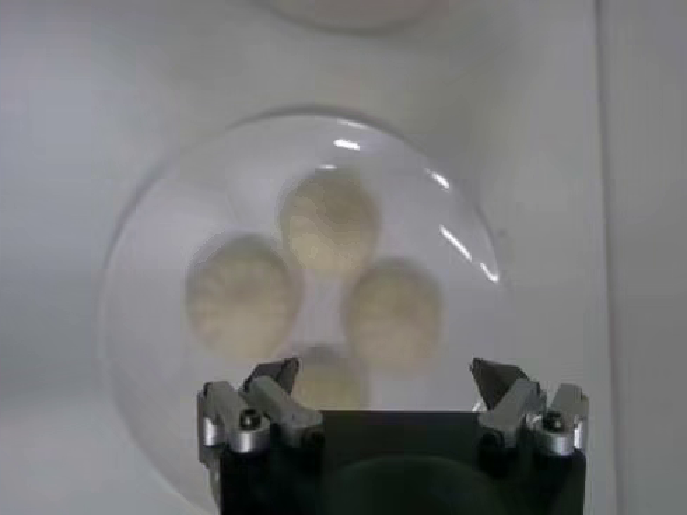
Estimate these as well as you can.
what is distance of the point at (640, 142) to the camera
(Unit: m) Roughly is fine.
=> ~0.43 m.
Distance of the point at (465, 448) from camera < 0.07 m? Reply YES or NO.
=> NO.
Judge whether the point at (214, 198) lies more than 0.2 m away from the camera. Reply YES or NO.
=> YES.
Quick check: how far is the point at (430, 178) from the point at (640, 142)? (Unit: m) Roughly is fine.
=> ~0.23 m.
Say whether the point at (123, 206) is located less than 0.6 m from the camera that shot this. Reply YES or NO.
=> YES.
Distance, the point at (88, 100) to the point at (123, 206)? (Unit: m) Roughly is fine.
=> ~0.08 m.
